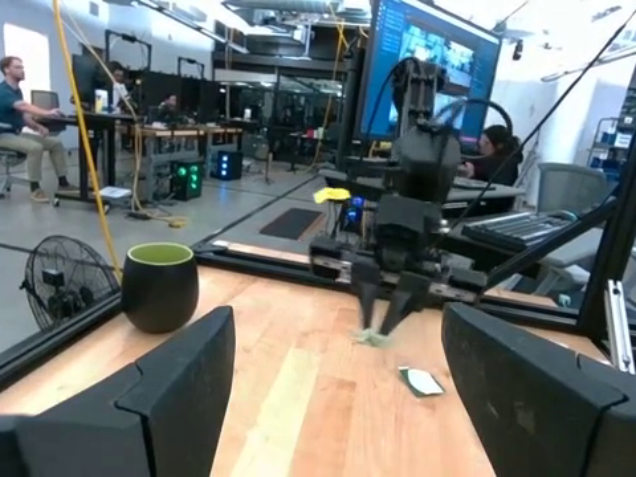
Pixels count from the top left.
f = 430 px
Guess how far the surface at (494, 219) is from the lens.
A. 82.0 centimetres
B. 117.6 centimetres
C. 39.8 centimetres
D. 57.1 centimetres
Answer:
B.
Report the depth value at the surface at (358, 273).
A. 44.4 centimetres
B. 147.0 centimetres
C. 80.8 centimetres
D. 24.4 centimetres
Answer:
A.
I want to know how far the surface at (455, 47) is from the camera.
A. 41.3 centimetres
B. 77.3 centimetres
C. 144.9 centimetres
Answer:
C.
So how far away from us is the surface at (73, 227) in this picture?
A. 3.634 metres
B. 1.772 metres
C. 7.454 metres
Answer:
A.
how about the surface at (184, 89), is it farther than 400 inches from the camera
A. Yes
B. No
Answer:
B.
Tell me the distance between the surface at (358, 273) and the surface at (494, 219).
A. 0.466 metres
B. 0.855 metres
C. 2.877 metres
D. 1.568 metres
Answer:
B.
